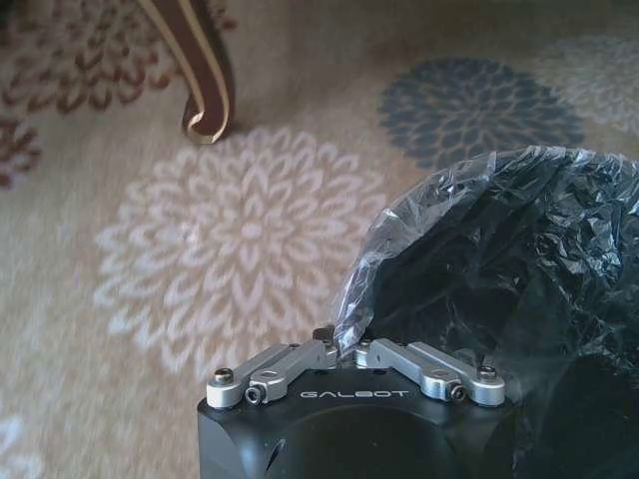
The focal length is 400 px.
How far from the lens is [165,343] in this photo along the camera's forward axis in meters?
0.493

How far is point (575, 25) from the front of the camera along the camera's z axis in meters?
0.908

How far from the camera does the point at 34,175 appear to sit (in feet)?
2.101

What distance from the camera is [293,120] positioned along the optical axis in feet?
2.360

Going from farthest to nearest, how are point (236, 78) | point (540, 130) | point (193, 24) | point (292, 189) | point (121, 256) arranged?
point (236, 78)
point (540, 130)
point (292, 189)
point (121, 256)
point (193, 24)

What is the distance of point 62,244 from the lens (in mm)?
569

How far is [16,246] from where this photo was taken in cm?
56.6

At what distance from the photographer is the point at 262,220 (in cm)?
59.8

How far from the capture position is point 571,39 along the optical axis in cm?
87.4

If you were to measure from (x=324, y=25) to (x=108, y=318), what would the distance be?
0.767 meters

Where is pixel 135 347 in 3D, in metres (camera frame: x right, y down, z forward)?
(-0.232, 0.129, 0.490)

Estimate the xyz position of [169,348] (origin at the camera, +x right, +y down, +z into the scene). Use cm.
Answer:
(-19.0, 12.9, 48.9)

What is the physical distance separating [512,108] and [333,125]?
0.347 metres

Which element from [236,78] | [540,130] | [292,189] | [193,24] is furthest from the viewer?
[236,78]

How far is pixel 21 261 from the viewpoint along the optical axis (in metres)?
0.553

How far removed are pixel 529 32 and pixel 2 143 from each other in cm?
109.6

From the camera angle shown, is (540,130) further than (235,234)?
Yes

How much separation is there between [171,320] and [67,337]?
0.426 ft

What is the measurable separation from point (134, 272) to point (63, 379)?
15.4 centimetres

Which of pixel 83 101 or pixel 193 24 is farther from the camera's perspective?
pixel 83 101

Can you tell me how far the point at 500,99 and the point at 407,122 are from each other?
7.99 inches

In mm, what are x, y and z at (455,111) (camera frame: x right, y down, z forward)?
(254, -253, 739)
